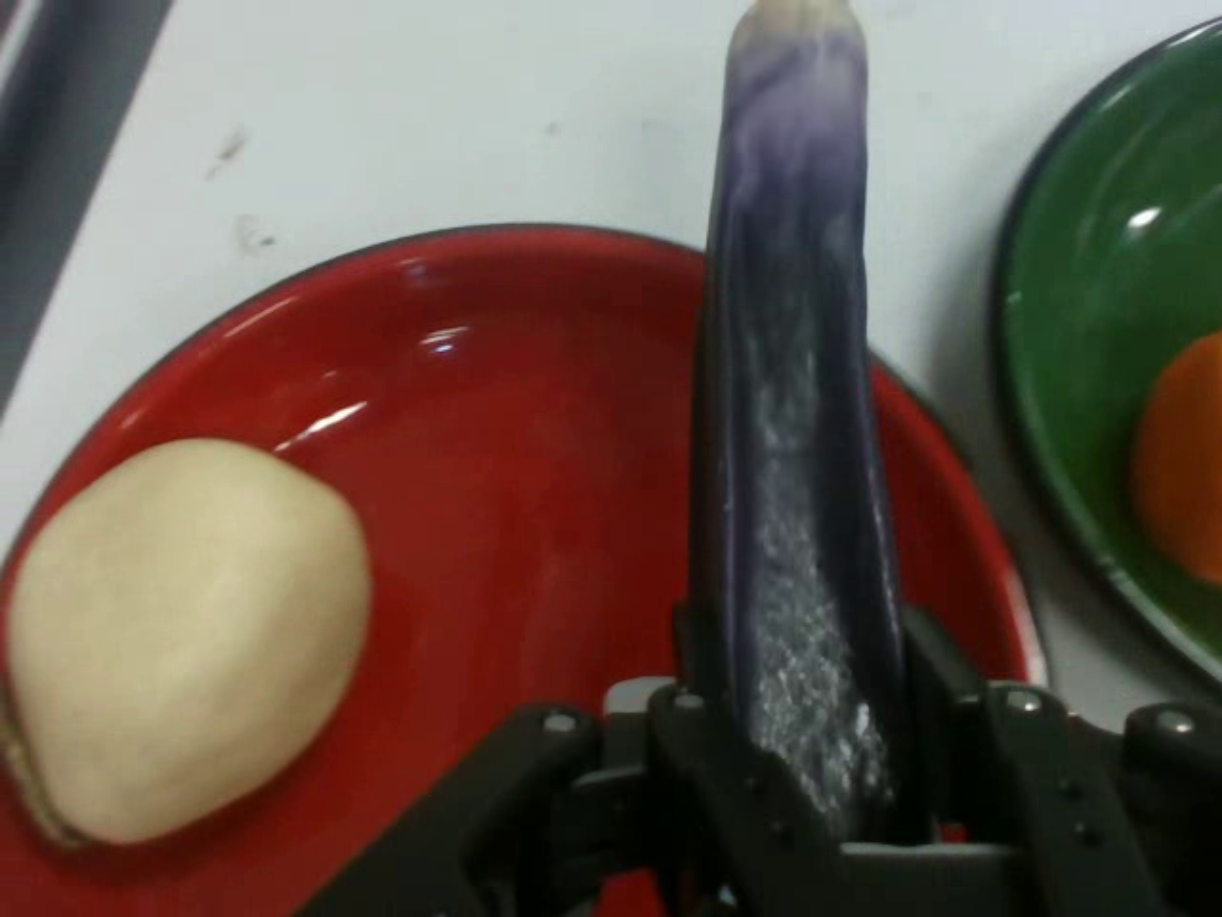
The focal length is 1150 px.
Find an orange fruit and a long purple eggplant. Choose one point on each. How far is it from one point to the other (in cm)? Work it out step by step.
Orange fruit: pixel (1182, 461), depth ≈ 26.0 cm
Long purple eggplant: pixel (793, 461), depth ≈ 18.6 cm
Difference in the image plane ≈ 9.8 cm
Depth difference = 26.0 - 18.6 = 7.4 cm
Distance = √(difference in the image plane² + depth difference²) = √(9.8² + 7.4²) = 12.3 cm
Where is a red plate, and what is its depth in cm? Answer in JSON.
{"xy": [518, 480], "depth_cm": 30.9}
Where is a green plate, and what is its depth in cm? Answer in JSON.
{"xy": [1089, 325], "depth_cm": 30.5}
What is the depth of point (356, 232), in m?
0.350
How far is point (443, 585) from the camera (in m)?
0.299
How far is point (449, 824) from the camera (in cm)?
11.2
